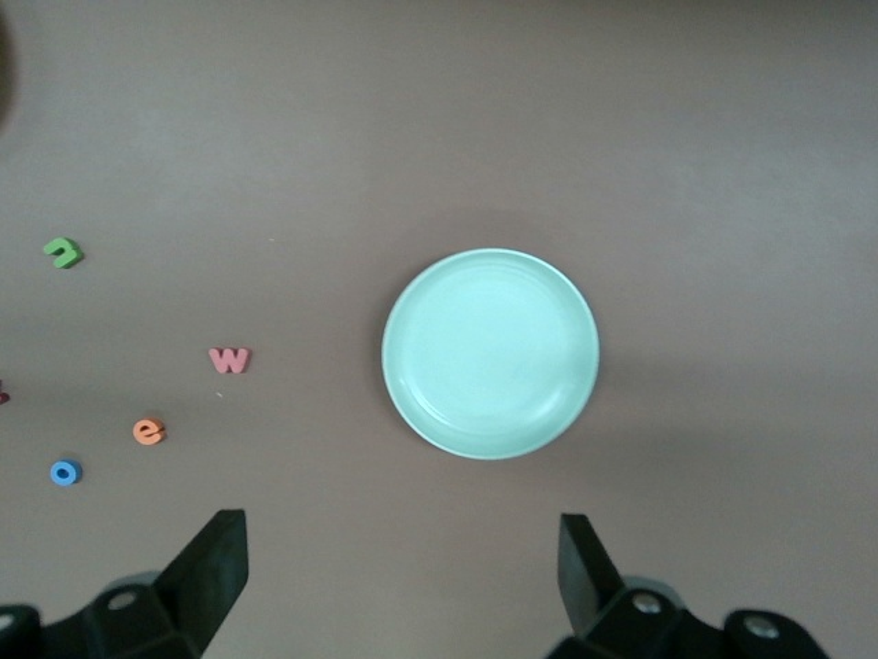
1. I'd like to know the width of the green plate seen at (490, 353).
20.0 cm
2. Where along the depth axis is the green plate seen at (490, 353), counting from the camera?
50.9 cm
